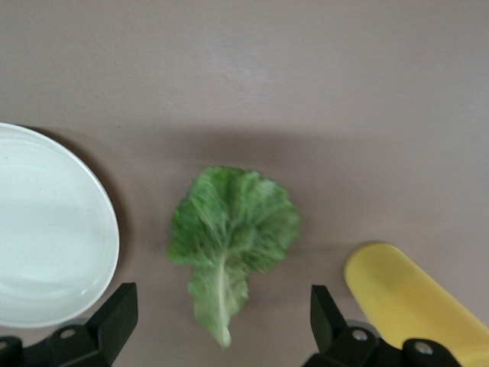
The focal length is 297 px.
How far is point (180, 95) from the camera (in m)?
0.262
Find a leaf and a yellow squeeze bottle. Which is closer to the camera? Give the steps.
Leaf: pixel (231, 238), depth: about 27.8 cm
Yellow squeeze bottle: pixel (408, 305), depth: about 21.4 cm
Depths: 21.4 < 27.8
Closer to the camera: yellow squeeze bottle
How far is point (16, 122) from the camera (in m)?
0.266
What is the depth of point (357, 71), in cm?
25.9
